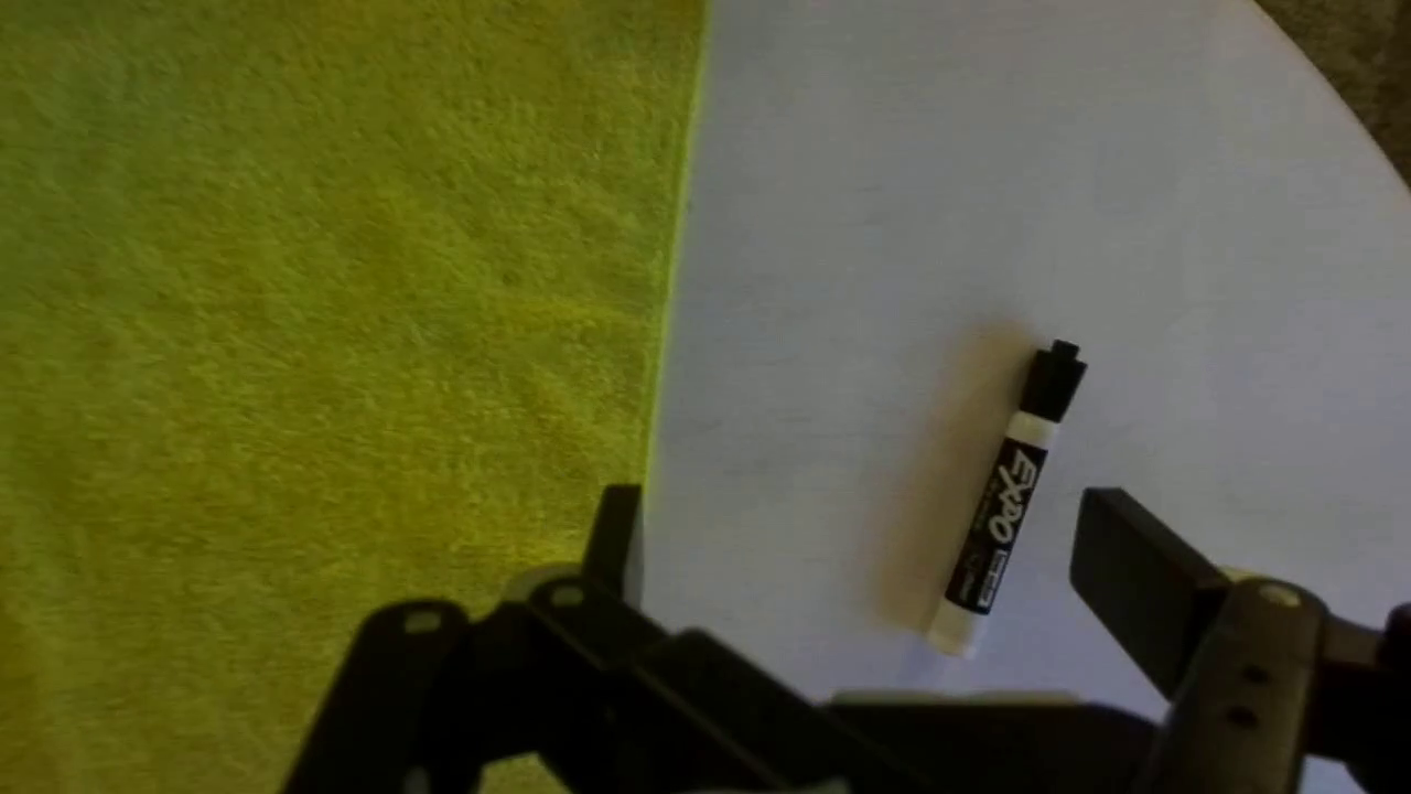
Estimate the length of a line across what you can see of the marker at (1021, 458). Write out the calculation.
Real span ~ 12.4 cm
Edge pixels: (945, 652), (1067, 343)
Apparent span = sqrt((1067 - 945)**2 + (652 - 343)**2) = 332 px
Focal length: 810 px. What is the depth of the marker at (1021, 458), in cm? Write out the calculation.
Depth = focal length * real span / apparent span = 810 * 12.4 / 332 = 30.3 cm
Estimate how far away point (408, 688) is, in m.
0.094
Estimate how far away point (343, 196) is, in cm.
22.6
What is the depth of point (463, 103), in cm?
23.0
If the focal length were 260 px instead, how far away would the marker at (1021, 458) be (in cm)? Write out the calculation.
Depth = focal length * real span / apparent span = 260 * 12.4 / 332 = 9.7 cm
